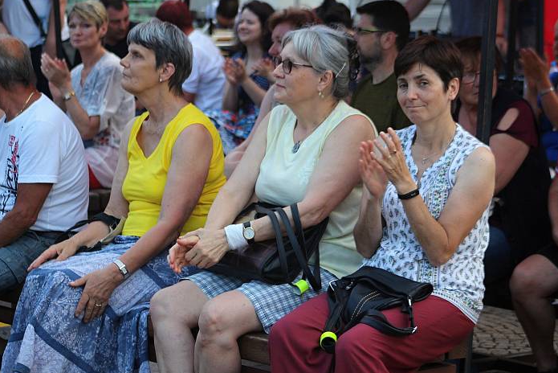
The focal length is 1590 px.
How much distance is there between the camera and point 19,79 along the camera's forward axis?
7421mm

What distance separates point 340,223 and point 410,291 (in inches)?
35.1

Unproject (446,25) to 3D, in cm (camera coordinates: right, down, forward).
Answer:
(118, -114, 1122)

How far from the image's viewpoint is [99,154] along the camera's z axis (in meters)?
9.33

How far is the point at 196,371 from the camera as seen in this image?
588 cm

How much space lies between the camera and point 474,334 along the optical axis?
899 cm

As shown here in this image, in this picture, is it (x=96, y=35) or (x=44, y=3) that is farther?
(x=44, y=3)

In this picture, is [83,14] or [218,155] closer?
[218,155]

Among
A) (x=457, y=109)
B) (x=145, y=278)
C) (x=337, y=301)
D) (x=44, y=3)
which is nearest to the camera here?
(x=337, y=301)

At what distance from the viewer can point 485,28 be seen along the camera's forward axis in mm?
6282

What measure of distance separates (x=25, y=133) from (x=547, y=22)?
24.2ft

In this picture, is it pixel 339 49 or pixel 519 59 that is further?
pixel 519 59

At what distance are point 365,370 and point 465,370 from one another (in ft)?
3.99

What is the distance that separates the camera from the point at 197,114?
272 inches

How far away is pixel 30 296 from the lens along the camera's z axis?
255 inches

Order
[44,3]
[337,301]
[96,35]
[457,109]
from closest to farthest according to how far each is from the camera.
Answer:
[337,301] < [457,109] < [96,35] < [44,3]

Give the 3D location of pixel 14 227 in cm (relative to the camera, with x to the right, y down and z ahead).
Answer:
(-121, 18, 723)

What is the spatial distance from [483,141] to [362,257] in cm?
69

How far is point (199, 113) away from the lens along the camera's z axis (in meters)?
6.93

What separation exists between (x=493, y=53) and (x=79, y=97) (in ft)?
13.2

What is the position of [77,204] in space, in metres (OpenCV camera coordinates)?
(-0.96, 0.09, 7.58)

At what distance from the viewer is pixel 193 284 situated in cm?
615

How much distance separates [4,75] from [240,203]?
153cm
